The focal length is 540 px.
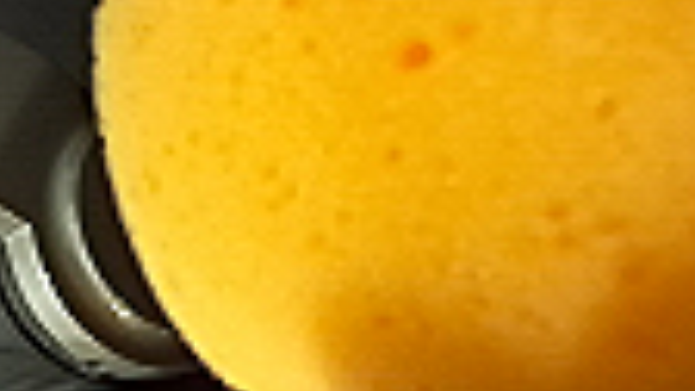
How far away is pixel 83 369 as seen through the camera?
0.21m

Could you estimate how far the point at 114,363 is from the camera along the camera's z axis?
0.21m

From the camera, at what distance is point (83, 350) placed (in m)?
0.21

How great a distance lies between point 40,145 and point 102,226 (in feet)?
0.13

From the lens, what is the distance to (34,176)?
198 millimetres

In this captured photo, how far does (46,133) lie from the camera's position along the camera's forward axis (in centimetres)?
20.8

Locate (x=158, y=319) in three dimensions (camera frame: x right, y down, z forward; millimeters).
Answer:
(-75, 49, 213)

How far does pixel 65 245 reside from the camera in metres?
0.20

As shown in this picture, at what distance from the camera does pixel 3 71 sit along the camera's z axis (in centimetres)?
20.7

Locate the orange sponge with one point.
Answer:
(487, 164)

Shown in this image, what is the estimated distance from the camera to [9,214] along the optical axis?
18.8 cm

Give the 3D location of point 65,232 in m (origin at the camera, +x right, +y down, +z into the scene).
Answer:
(-0.105, 0.014, 0.197)

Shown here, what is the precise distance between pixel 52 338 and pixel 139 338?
0.03m

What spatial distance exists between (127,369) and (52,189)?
78 millimetres
